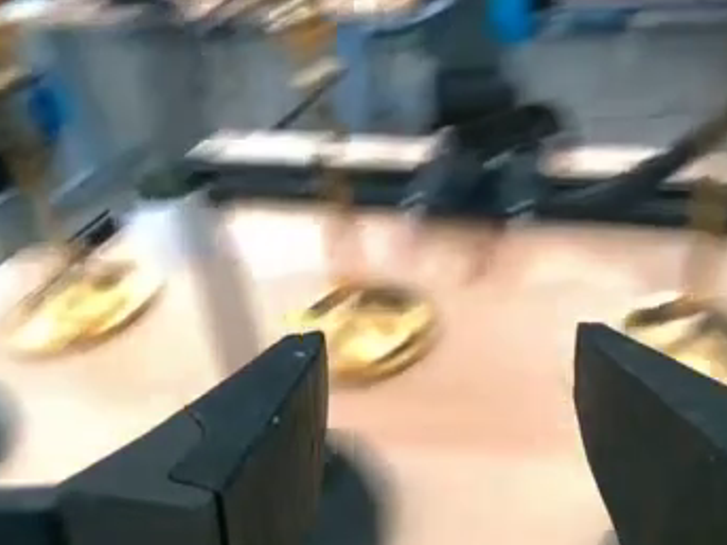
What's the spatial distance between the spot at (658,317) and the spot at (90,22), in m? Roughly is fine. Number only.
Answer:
2.24
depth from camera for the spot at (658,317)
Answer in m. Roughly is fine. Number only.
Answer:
0.29
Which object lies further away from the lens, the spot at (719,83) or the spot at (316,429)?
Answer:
spot at (719,83)
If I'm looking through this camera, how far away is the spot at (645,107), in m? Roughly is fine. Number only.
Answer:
3.12
